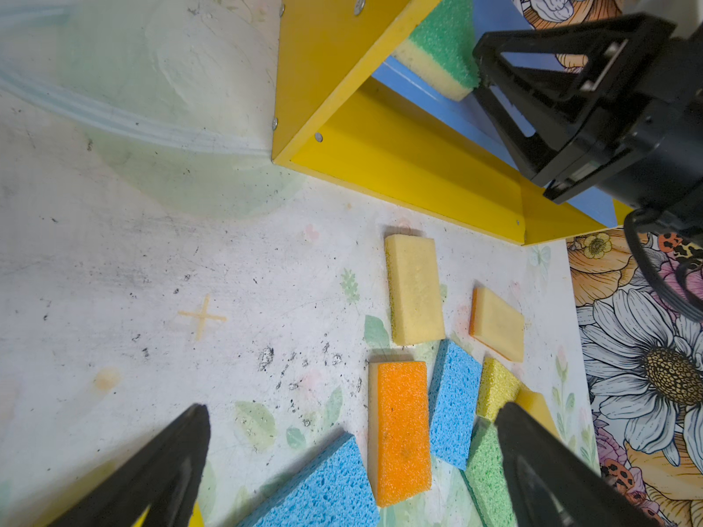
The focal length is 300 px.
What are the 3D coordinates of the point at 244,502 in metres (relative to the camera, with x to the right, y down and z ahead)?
(-0.079, 0.164, 0.224)

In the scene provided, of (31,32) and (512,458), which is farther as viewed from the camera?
(31,32)

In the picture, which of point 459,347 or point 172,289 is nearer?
point 172,289

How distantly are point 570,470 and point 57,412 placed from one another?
0.245 m

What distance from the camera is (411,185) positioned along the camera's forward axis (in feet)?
1.244

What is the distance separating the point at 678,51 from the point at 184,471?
24.7 cm

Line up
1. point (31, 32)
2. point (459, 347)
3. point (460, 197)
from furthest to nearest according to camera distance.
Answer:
point (460, 197), point (459, 347), point (31, 32)

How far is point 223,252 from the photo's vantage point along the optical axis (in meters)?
0.240

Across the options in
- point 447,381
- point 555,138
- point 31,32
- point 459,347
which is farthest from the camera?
point 459,347

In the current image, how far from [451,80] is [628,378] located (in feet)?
2.657

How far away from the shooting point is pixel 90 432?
0.594 feet

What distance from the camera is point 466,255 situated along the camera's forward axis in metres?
0.451

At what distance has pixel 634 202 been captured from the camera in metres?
0.171

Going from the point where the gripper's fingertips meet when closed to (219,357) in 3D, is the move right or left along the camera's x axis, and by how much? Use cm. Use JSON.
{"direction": "left", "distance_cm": 10.0}

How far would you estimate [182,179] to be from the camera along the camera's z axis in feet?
0.755

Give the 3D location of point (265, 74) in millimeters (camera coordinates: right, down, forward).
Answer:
(-85, -174, 287)

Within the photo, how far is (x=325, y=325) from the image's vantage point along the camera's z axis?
0.939 feet

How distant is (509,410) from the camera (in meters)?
0.092

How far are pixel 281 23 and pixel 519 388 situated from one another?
545mm

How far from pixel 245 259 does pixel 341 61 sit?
158 millimetres

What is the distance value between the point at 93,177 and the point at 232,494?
228 mm

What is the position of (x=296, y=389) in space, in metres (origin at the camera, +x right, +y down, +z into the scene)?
(-0.047, 0.101, 0.260)

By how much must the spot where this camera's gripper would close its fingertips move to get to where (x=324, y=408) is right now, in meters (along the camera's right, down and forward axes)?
(-0.025, 0.074, 0.177)

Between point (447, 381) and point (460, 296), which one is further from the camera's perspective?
point (460, 296)

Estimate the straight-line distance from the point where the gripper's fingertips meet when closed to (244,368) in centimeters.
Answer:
16.7

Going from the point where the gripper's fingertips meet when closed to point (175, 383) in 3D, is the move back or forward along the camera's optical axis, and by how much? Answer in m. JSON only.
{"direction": "forward", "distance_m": 0.113}

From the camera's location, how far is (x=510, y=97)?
6.73 inches
